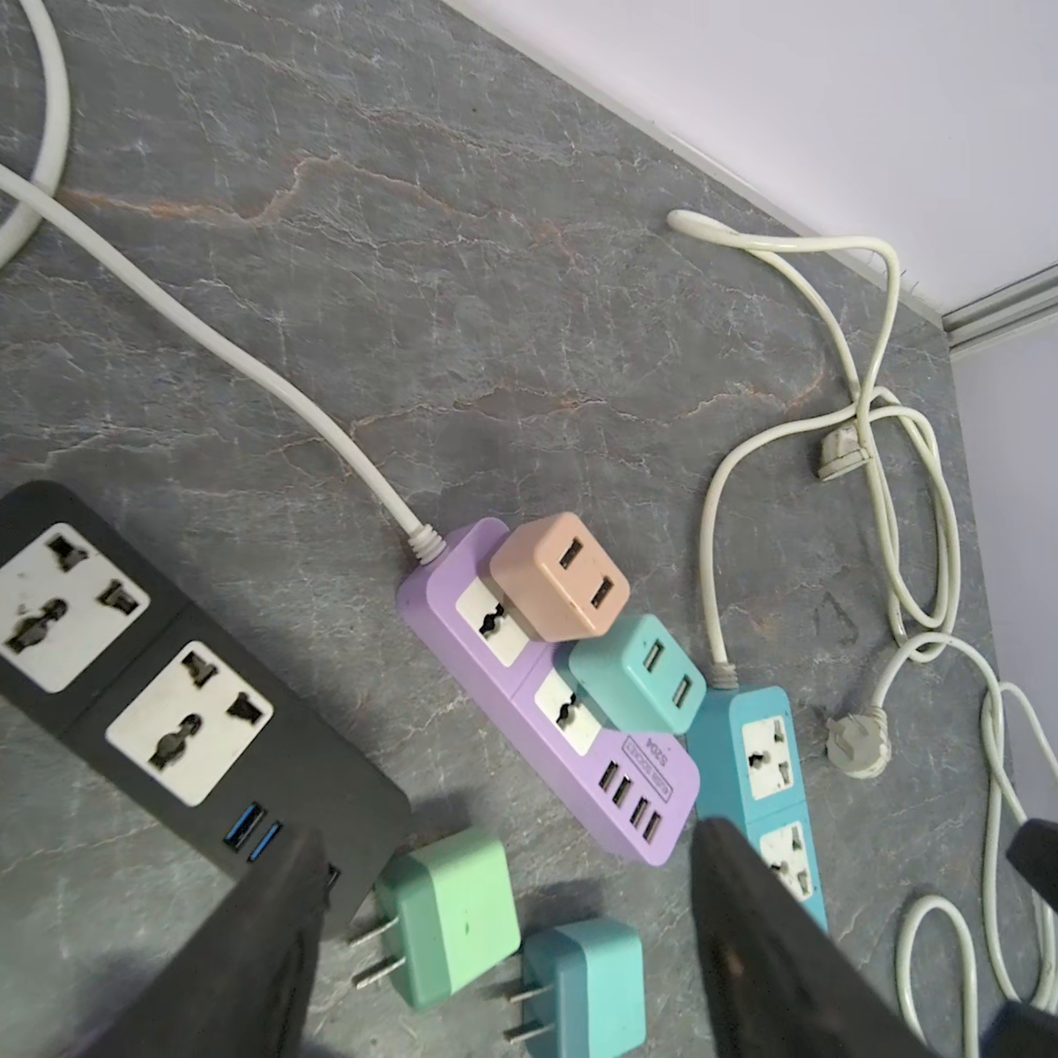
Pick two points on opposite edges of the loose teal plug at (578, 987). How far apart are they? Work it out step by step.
Actual size ≈ 5.1 cm
Edge pixels: (522, 987), (644, 987)
Apparent size = 644 - 522 = 122 px
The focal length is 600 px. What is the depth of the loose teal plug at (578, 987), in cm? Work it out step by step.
Depth = focal length · actual size / apparent size = 600 · 5.1 / 122 = 25.1 cm
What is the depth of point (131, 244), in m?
0.229
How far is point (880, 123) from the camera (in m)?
0.433
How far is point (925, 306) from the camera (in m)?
0.604
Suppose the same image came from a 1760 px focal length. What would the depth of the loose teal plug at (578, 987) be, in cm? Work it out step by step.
Depth = focal length · actual size / apparent size = 1760 · 5.1 / 122 = 73.6 cm
